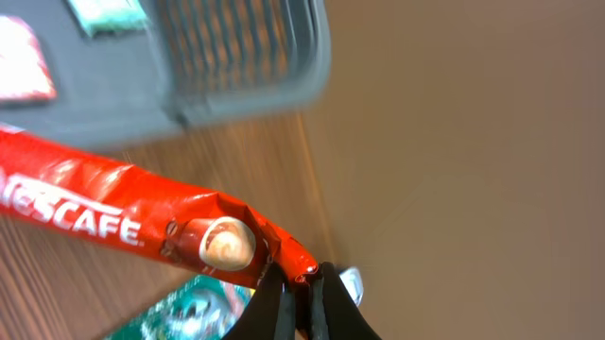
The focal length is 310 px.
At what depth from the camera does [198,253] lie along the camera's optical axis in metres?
0.091

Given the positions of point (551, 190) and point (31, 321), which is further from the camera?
point (551, 190)

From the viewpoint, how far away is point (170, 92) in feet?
1.392

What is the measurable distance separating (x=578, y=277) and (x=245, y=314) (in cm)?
57.8

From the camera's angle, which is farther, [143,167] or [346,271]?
[346,271]

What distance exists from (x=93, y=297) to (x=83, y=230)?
38.1 centimetres

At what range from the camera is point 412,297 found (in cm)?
65.8

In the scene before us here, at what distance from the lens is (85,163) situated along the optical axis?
92mm

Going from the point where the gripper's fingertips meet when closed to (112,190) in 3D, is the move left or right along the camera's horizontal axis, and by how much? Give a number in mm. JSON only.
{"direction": "left", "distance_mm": 55}

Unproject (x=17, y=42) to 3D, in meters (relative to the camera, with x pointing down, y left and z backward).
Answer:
(-0.126, 0.280, -0.298)

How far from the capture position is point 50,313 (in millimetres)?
349

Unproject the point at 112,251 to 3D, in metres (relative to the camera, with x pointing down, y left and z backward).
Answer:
(0.105, 0.250, -0.397)

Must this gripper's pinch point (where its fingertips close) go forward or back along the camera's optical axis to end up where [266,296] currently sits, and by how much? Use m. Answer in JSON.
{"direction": "back", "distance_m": 0.025}

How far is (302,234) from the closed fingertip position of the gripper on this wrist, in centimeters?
58.0

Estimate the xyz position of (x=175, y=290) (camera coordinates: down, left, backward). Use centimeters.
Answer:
(17.9, 19.2, -45.7)

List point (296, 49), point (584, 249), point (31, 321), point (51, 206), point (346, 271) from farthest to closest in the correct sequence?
point (346, 271) > point (584, 249) > point (31, 321) > point (296, 49) > point (51, 206)

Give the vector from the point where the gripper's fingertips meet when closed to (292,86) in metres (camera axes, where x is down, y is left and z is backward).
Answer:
(-0.108, 0.009, -0.174)

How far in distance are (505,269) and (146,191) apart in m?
0.590

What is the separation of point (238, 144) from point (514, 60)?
43.8cm

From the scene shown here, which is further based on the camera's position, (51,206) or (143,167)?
(143,167)

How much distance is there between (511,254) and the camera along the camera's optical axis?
1.623 ft

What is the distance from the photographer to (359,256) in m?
0.718

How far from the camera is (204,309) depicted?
47.3cm

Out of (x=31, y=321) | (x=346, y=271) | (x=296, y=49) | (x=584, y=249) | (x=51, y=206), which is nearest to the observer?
(x=51, y=206)

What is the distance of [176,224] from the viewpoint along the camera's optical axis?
90 millimetres

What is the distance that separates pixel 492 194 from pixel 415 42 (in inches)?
10.68

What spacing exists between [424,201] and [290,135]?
0.297 metres
